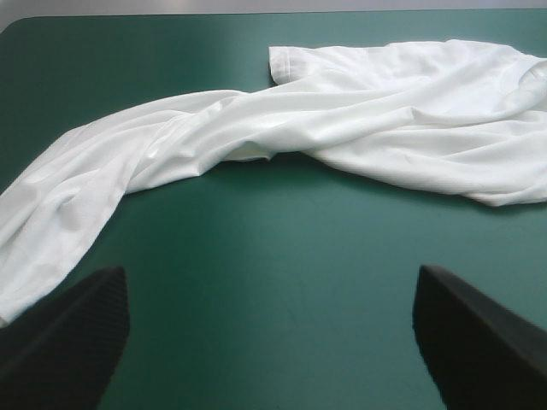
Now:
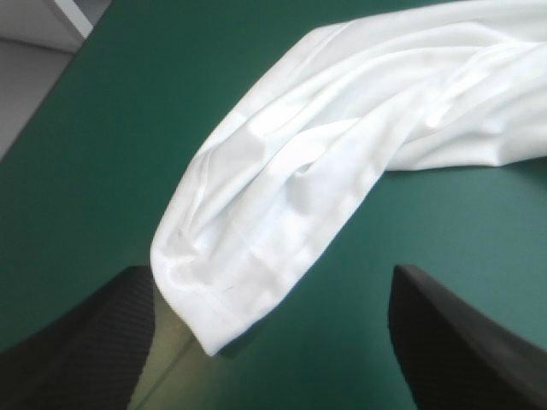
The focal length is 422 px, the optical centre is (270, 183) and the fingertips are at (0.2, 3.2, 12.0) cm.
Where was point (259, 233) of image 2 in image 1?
[41, 247]
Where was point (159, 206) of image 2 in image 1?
out of view
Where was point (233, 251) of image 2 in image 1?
[20, 265]
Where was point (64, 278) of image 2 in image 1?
out of view
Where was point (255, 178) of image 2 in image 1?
[33, 212]
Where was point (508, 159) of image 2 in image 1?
[203, 170]
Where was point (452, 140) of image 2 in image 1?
[165, 164]
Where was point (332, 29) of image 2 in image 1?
[80, 128]
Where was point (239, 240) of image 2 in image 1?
[25, 256]
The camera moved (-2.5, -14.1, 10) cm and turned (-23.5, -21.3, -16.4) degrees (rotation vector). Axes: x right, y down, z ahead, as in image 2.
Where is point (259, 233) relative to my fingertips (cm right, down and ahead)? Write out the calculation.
Same point in image 1: (41, 247)
Lens distortion: small
With the camera's turn undone = (41, 247) rotated by (23.5, 21.3, 16.4) degrees = (227, 32)
Disparity in y = 32 - 233 = -201 px
Pixels from centre = 32 - 183 = -151 px
Depth = (focal length * move down - pixels from centre * move ahead) / disparity = (422 * (-14.1) - (-151) * 10) / (-201) = (-5950.2 - (-1510)) / (-201) = -4440.2 / (-201) = 22.1 cm
Right of the camera = (x - centre x) * depth / focal length = (259 - 270) * 22.1 / 422 = -0.6 cm
Down from the camera = (y - centre y) * depth / focal length = (233 - 183) * 22.1 / 422 = 2.6 cm
Offset = (right, down, depth) - fingertips = (-0.6, 2.6, 22.1) - (0.2, 3.2, 12.0) = (-0.8, -0.6, 10.1) cm
Between the fingers? no
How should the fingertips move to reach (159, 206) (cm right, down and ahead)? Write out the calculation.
Same point in image 1: out of view, so can't triangulate
Depth ≈ 23.7 cm
Right of the camera = (x - centre x) * depth / focal length = (159 - 270) * 23.7 / 422 = -6.2 cm
Down from the camera = (y - centre y) * depth / focal length = (206 - 183) * 23.7 / 422 = 1.3 cm
Offset = (right, down, depth) - fingertips = (-6.2, 1.3, 23.7) - (0.2, 3.2, 12.0) = (-6.4, -1.9, 11.7) cm
Between the fingers? no
